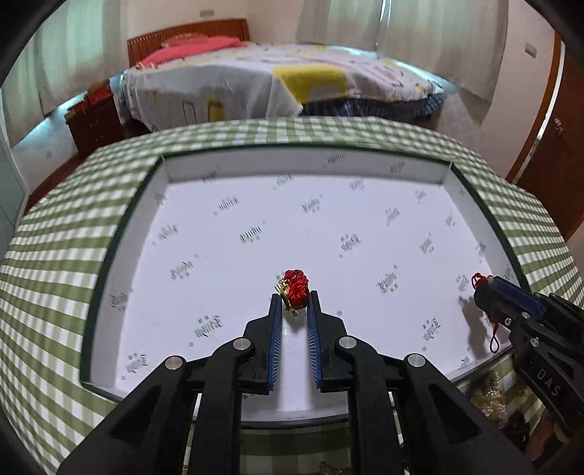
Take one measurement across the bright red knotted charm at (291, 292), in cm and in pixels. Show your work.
True size ≈ 1.5 cm
Edge pixels: (282, 297), (308, 284)
Size in the image = √((308 - 282)² + (297 - 284)²) = 29 px
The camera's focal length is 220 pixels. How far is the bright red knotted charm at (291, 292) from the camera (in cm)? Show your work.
Depth = focal length × true size / size in the image = 220 × 1.5 / 29 = 11.4 cm
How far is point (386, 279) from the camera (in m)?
0.152
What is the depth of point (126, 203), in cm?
18.8
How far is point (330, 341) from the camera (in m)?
0.076
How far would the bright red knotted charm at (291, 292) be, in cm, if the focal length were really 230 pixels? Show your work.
Depth = focal length × true size / size in the image = 230 × 1.5 / 29 = 11.9 cm
